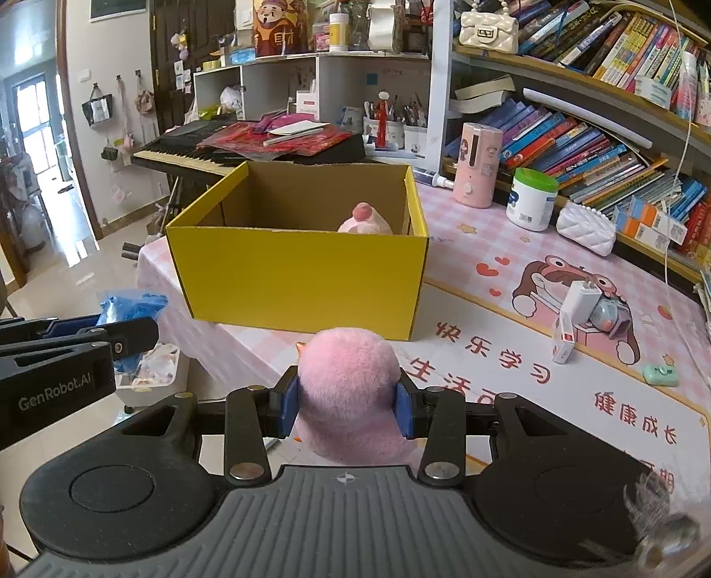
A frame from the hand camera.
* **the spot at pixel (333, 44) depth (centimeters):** 75.9
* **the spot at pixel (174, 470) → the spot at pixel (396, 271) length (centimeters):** 25.0
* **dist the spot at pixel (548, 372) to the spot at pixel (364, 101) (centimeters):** 105.6
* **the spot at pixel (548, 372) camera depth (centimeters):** 29.8
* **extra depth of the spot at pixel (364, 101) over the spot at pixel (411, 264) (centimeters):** 74.0
